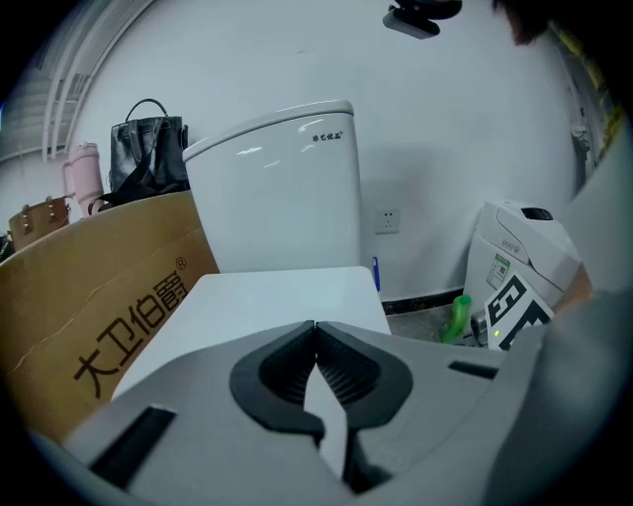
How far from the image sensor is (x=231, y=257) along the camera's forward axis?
315mm

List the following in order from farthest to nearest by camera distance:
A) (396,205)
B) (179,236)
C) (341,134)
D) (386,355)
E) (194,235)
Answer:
(396,205)
(194,235)
(179,236)
(341,134)
(386,355)

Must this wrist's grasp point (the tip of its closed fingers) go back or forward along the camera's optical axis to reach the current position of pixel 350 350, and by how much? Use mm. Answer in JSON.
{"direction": "back", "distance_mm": 39}

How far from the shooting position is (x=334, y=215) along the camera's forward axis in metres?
0.261

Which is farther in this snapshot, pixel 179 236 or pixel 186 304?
pixel 179 236

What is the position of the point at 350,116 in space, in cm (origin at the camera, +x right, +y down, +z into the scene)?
(5.7, -22.1, 19.1)

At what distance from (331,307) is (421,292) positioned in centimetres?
59.7

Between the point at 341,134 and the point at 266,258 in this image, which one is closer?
the point at 341,134

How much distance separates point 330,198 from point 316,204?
0.091 feet

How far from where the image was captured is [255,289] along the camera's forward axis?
0.785 ft

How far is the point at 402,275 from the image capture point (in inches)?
21.31

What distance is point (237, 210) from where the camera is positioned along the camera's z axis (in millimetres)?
268

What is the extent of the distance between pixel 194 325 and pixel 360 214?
0.340 m

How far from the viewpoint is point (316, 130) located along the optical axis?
0.661 feet

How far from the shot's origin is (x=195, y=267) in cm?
36.2

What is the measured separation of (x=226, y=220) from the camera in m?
0.280

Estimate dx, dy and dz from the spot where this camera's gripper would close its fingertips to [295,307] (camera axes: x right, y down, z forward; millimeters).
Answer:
(-36, 25, 89)

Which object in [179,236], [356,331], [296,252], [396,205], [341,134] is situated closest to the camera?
[356,331]

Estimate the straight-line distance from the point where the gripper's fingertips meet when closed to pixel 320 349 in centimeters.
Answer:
2.3

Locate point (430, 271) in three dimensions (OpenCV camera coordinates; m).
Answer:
(0.478, 0.083, 0.528)

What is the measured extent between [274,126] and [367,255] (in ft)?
1.518

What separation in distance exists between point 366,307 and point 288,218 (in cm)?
19.7

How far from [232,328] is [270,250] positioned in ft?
0.534

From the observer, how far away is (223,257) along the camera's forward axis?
0.318m

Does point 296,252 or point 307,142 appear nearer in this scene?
point 307,142

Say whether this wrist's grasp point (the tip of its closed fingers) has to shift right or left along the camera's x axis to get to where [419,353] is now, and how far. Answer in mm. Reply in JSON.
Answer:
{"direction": "right", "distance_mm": 45}

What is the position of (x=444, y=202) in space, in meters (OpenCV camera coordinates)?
(0.455, -0.174, 0.416)
